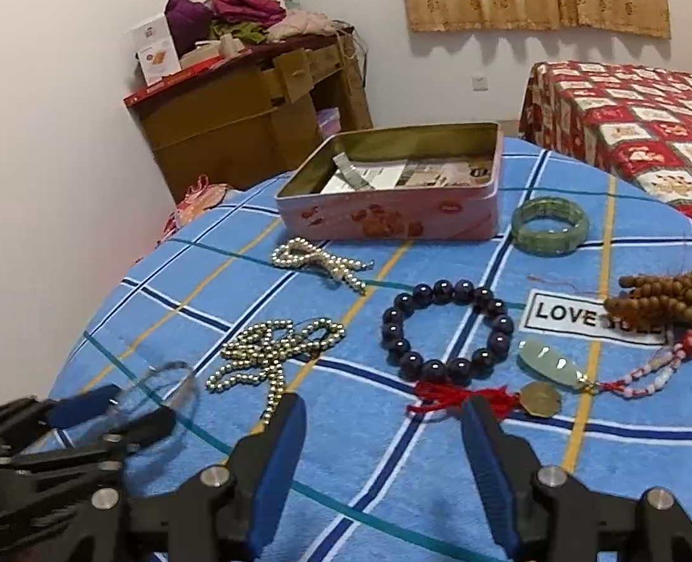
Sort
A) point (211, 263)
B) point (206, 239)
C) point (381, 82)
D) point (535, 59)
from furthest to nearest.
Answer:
1. point (381, 82)
2. point (535, 59)
3. point (206, 239)
4. point (211, 263)

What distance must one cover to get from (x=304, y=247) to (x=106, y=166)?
3.968 ft

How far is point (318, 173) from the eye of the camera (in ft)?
1.372

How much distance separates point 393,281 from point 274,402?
0.122 meters

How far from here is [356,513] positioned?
5.81 inches

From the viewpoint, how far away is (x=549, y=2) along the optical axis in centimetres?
139.6

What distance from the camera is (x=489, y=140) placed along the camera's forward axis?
0.373 m

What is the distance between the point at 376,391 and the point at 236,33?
1.571 m

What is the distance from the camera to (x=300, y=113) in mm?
1285

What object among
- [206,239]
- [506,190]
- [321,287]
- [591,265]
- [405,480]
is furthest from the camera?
[206,239]

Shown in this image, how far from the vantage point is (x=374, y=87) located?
209.0 centimetres

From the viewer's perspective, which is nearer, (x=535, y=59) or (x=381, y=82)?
(x=535, y=59)

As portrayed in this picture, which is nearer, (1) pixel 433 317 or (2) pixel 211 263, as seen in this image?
(1) pixel 433 317

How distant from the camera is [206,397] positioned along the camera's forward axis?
232 millimetres

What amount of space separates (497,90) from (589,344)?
217.0 cm

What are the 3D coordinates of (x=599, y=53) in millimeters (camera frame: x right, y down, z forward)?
(1359, -1308, 1519)

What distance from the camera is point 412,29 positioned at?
5.741ft

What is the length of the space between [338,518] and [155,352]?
0.204 metres

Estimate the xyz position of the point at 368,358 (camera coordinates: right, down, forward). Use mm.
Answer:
(13, 46, 226)

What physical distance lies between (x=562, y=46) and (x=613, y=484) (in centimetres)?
228.2

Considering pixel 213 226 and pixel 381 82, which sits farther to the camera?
pixel 381 82

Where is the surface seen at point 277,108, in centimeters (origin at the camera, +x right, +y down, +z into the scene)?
(-23.0, -56.4, 116.2)

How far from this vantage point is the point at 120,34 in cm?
107.8
